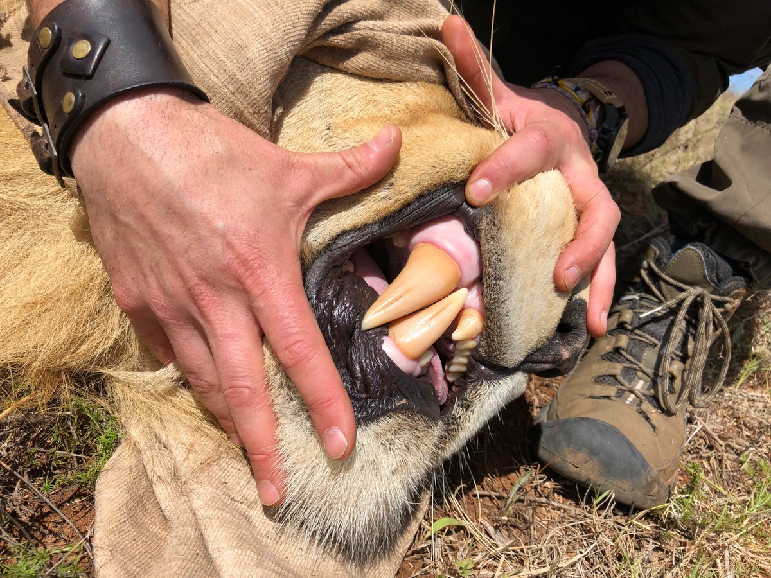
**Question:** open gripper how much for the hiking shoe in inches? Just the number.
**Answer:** 3.6

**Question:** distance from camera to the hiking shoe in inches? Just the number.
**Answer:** 21.5

